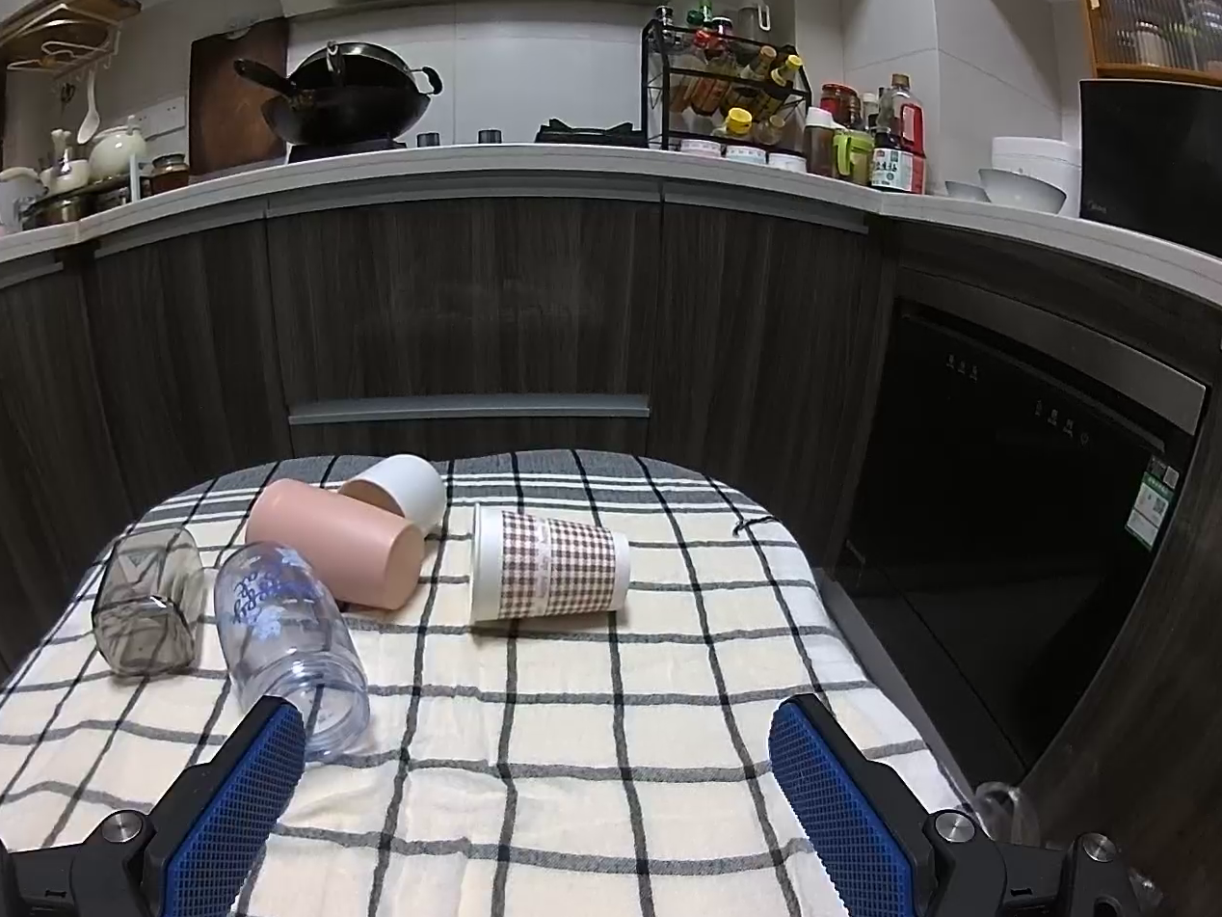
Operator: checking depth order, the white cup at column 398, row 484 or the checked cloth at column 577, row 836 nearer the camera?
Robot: The checked cloth
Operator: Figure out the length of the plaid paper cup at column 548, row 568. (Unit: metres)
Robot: Roughly 0.093 metres
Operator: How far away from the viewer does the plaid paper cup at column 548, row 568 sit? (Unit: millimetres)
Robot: Roughly 335 millimetres
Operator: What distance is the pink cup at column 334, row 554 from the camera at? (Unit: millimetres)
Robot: Roughly 343 millimetres
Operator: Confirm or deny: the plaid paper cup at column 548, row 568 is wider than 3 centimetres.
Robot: Yes
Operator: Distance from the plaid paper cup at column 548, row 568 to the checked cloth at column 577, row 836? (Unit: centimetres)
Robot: Roughly 15.1 centimetres
